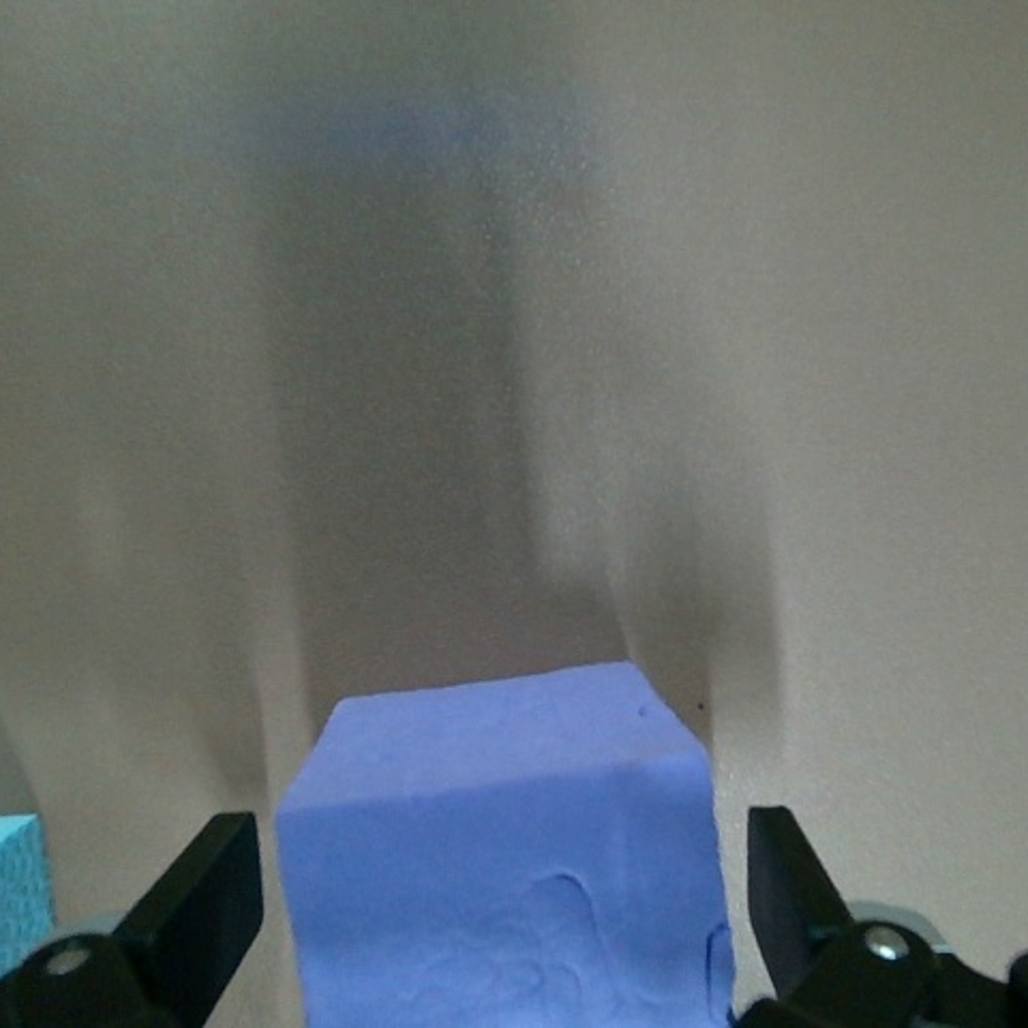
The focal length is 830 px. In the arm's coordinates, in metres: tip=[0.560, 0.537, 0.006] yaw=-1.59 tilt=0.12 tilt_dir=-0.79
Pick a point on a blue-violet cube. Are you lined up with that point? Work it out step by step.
Blue-violet cube: pixel (504, 857)
Where the gripper would land: (505, 819)
Error right in the image ≈ -0.001 m
Error up in the image ≈ 0.016 m, ignoring height (the point only appears below the landing spot because of the viewpoint)
Image right, in the arm's axes = (cos(yaw), sin(yaw)) = (cos(-1.59), sin(-1.59)) = (-0.019, -1.000)
Image up, in the arm's axes = (-sin(yaw), cos(yaw)) = (1.000, -0.019)
Move = error right · image right + error up · image up = -0.001 · (-0.019, -1.000) + 0.016 · (1.000, -0.019) = (0.016, 0.001) m
Goal = tip + move = (0.560, 0.537) + (0.016, 0.001) = (0.576, 0.538) m
Length of the move = √(0.016² + 0.001²) = 0.016 m
Lined up (within 0.02 m)? 0.016 < 0.02, so yes
